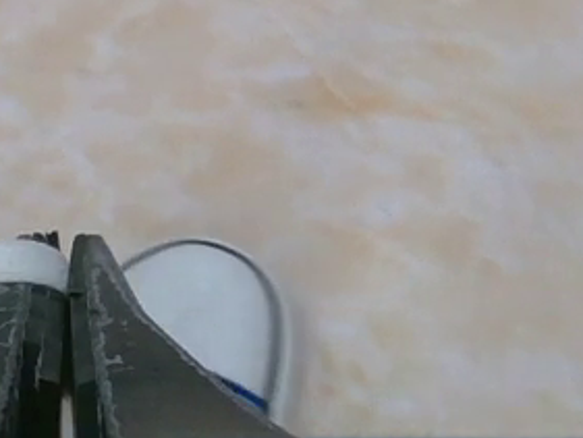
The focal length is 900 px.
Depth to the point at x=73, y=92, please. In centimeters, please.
Approximately 40.8 cm.
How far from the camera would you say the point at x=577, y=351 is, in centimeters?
Looks like 35.8 cm.
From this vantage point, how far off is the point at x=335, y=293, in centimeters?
That's 36.1 cm.
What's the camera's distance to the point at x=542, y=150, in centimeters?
Close to 40.7 cm.
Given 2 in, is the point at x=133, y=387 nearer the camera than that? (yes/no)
no
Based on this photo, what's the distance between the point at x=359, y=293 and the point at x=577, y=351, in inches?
~3.1 in
